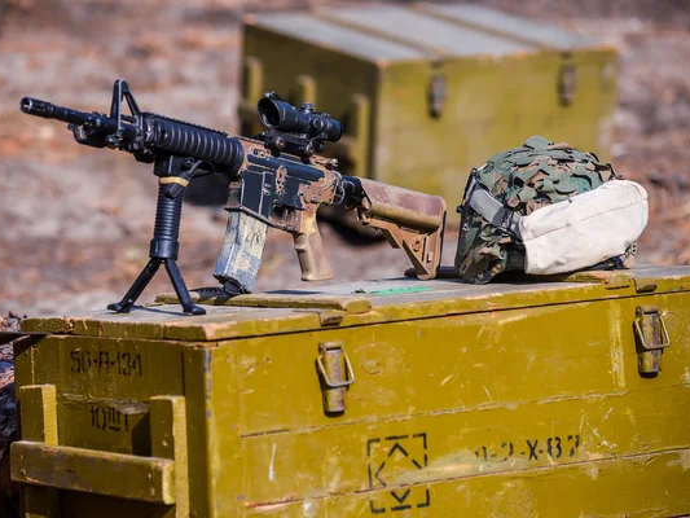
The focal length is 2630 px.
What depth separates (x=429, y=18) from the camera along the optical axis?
25269 millimetres

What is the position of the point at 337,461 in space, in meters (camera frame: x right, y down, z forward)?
(-0.03, 0.68, 8.83)

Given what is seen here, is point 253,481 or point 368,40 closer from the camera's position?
point 253,481

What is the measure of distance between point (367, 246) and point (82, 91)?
7956 millimetres

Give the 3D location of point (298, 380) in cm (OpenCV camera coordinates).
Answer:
(-15, 40, 867)

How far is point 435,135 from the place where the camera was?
2286cm

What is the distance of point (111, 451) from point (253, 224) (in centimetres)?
120

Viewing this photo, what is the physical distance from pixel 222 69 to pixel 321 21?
8.93 meters

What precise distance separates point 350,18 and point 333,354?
16.1 m

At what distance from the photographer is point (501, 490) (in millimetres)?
9455

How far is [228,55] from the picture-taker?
34.3 meters

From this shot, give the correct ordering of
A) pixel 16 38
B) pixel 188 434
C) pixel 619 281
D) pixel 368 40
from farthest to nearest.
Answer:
pixel 16 38
pixel 368 40
pixel 619 281
pixel 188 434

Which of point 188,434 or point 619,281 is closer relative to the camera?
point 188,434

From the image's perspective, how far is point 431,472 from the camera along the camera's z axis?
918 cm

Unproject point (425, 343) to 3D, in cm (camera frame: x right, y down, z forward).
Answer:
(28, 30, 918)

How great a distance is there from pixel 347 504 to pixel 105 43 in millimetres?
25176

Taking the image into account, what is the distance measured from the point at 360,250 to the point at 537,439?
46.2ft

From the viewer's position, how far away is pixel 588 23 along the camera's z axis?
37544 millimetres

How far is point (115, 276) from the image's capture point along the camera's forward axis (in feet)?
73.0

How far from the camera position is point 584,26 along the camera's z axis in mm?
37325

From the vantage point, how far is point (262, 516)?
28.0ft

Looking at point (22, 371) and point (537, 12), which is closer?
point (22, 371)

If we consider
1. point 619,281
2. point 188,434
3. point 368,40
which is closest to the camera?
point 188,434
